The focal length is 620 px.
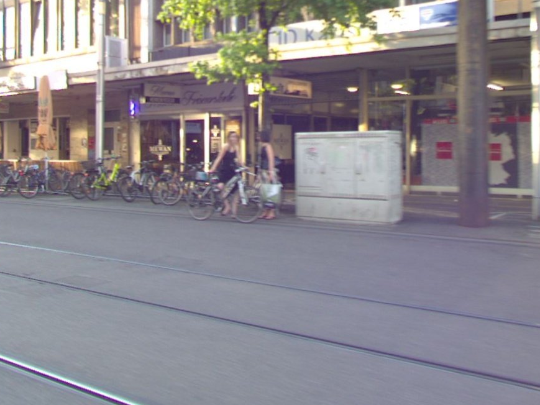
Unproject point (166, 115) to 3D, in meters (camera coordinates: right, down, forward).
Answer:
(-3.52, -2.89, 20.95)

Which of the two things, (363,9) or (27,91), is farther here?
(27,91)

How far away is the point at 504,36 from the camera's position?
39.5 ft

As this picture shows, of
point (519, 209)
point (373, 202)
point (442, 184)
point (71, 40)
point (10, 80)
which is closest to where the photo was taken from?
point (373, 202)

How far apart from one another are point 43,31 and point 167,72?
1078cm

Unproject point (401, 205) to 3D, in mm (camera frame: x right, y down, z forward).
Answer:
(2350, 44, 11215)

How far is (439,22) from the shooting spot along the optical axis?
13.5 meters

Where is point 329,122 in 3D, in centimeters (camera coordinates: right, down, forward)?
(244, -324, 2547)

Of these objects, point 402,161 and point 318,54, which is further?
point 318,54

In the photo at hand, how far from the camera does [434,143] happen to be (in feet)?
51.9

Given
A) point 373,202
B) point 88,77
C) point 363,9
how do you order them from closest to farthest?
point 373,202 → point 363,9 → point 88,77

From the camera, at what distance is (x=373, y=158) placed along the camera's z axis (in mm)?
11090

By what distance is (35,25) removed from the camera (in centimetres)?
2553

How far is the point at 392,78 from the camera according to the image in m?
18.8

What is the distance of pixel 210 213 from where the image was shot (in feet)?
39.3

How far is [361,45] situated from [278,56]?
1.90m

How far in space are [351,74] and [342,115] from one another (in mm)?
5887

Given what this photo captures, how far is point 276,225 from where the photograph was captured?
1148cm

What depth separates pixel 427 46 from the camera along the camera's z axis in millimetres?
12870

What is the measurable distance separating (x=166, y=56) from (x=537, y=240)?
14321 mm

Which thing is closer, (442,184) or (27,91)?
(442,184)

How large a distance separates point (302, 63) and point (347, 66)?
1522mm

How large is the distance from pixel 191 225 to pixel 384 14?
6.80 metres
